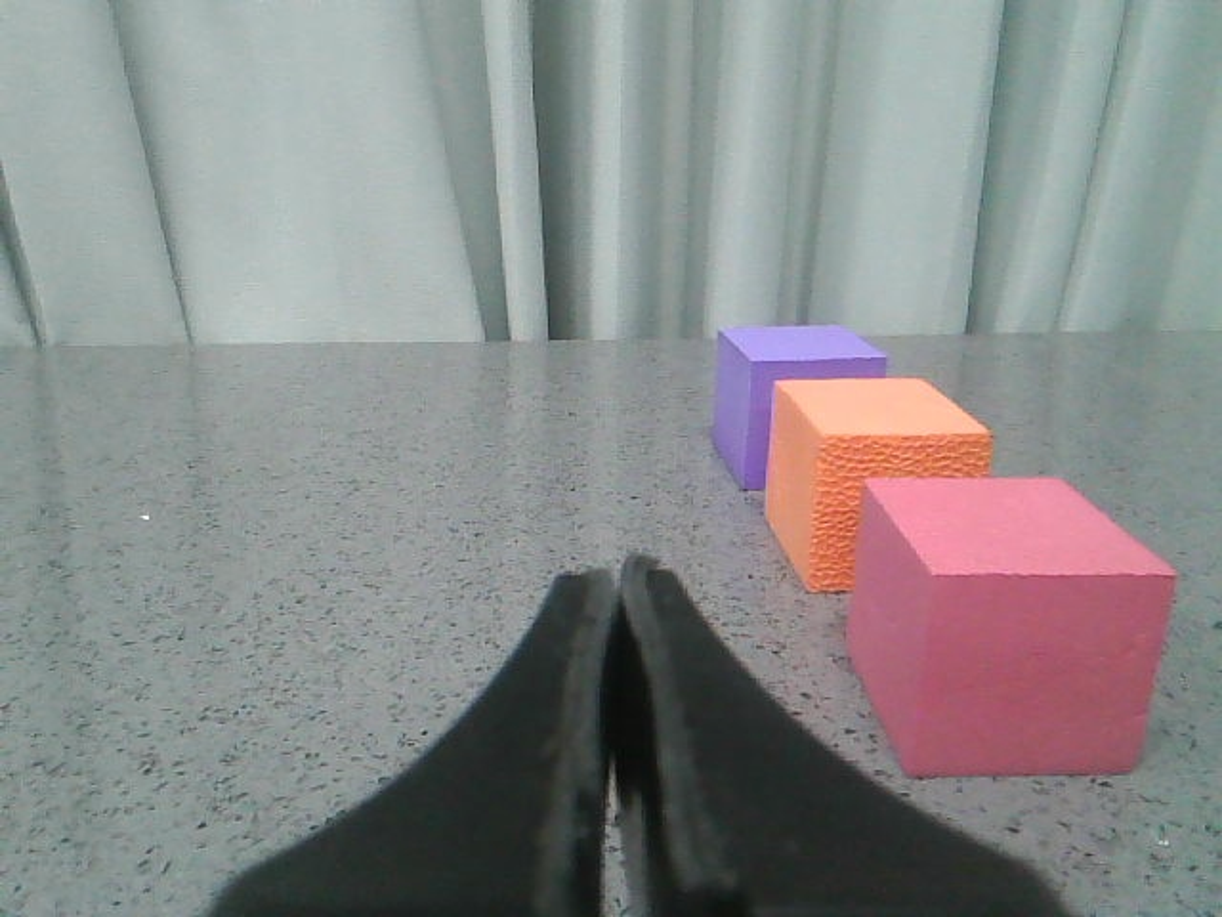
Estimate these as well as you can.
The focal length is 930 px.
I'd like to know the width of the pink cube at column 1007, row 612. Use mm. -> Close to 85 mm.
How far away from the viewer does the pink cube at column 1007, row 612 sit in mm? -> It's about 227 mm away.
